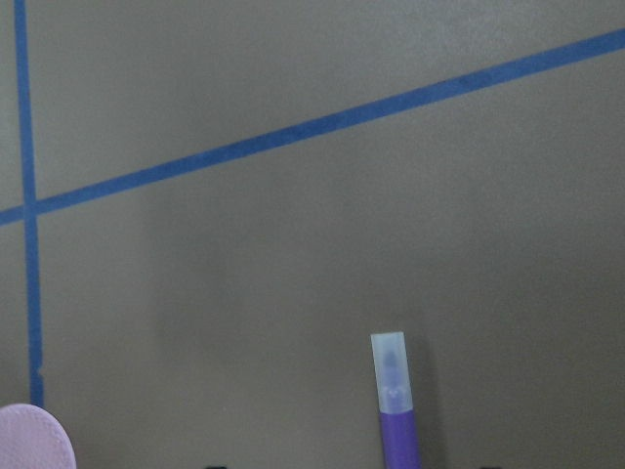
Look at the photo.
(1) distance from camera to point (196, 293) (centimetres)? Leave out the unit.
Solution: 25
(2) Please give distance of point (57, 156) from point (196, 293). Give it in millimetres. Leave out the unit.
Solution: 138
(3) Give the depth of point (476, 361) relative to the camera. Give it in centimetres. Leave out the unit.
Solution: 21
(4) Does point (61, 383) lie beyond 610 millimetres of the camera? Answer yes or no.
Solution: No
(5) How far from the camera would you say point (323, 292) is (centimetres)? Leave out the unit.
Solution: 24
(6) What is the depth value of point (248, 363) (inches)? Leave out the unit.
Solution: 9
